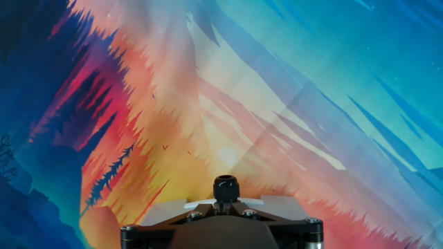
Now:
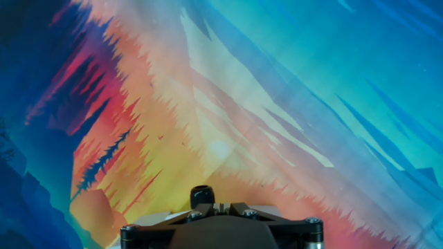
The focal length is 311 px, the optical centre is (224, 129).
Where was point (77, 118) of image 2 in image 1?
[84, 133]
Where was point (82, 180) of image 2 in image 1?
[90, 195]
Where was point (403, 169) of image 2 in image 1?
[415, 170]
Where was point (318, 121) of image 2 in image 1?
[330, 125]
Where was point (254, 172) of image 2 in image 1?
[266, 179]
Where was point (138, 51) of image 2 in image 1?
[143, 61]
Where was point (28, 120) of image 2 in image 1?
[32, 138]
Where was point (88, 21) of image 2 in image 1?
[91, 33]
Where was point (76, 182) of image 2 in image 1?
[85, 197]
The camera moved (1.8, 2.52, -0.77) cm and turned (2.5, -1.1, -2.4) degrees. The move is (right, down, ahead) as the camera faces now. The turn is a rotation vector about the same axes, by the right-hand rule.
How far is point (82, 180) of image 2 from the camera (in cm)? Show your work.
Same point in image 1: (90, 195)
Lens distortion: small
Corrected for the turn = (90, 195) rotated by (-2.5, 1.1, 2.4) degrees = (93, 203)
Disparity in y = 203 − 180 = 23 px
Pixels from centre = 203 − 129 = 74 px
Depth = (focal length × move down − pixels from centre × move ahead) ÷ disparity = (311 × 2.52 − 74 × (-0.77)) ÷ 23 = (783.72 − (-56.98)) ÷ 23 = 840.7 ÷ 23 = 36.6 cm
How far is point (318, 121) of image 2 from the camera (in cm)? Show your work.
Same point in image 1: (330, 125)
Lens distortion: small
Corrected for the turn = (330, 125) rotated by (-2.5, 1.1, 2.4) degrees = (337, 143)
Disparity in y = 143 − 121 = 22 px
Pixels from centre = 143 − 129 = 14 px
Depth = (focal length × move down − pixels from centre × move ahead) ÷ disparity = (311 × 2.52 − 14 × (-0.77)) ÷ 22 = (783.72 − (-10.78)) ÷ 22 = 794.5 ÷ 22 = 36.1 cm
